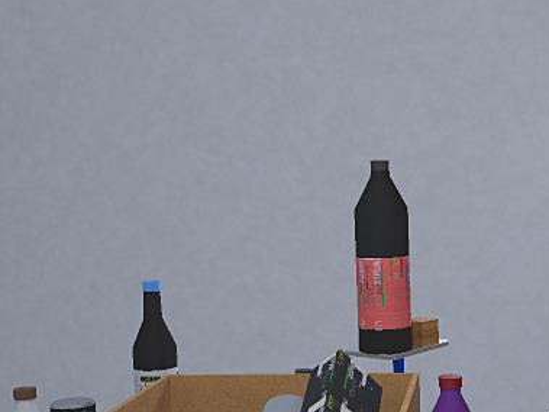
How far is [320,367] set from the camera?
1.37m

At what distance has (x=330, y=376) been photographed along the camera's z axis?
4.329 ft

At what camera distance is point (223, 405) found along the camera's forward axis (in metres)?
1.55

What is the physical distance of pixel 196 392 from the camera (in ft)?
5.13

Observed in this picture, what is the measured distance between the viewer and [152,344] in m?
1.73
